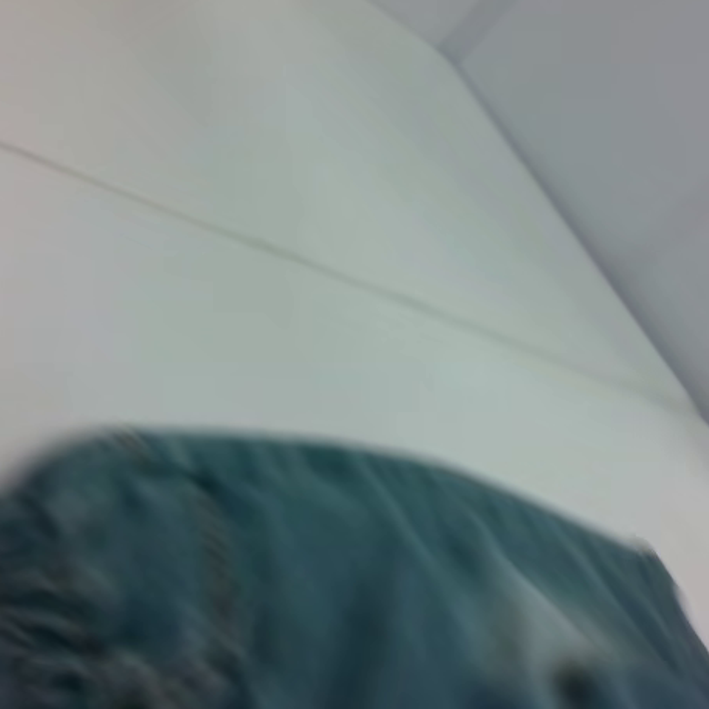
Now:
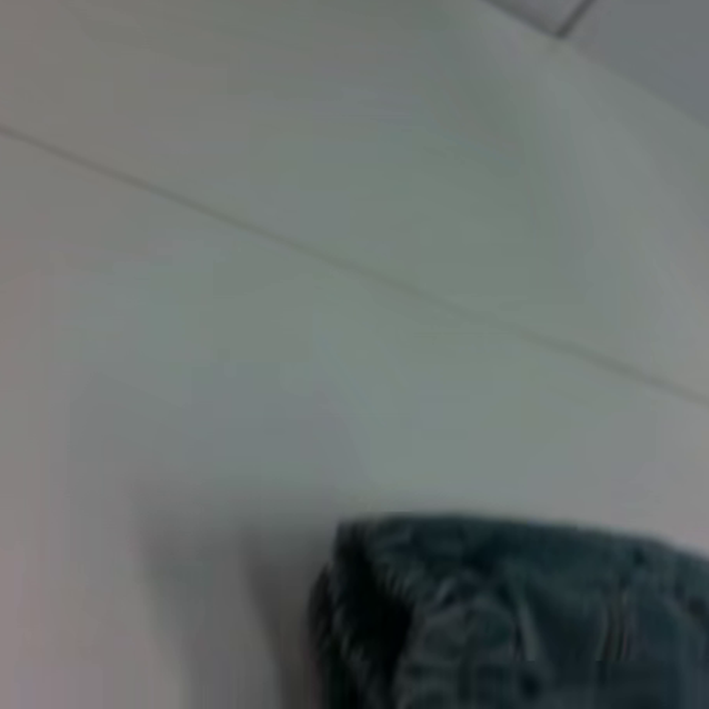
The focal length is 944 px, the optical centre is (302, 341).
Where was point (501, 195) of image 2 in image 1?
[156, 79]
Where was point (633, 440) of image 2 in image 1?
[270, 324]
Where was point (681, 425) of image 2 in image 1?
[322, 309]
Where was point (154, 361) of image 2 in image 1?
out of view
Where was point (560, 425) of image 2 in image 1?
[194, 310]
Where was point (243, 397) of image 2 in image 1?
out of view
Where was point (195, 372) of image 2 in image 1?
out of view
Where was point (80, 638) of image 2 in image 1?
out of view
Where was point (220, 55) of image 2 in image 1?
out of view
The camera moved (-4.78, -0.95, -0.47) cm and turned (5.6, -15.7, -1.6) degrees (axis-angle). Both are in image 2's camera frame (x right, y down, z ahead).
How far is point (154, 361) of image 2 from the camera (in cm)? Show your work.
In image 1: out of view, so can't triangulate
Estimated depth ≈ 31.2 cm
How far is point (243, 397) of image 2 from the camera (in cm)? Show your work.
In image 1: out of view, so can't triangulate
Estimated depth ≈ 32.4 cm
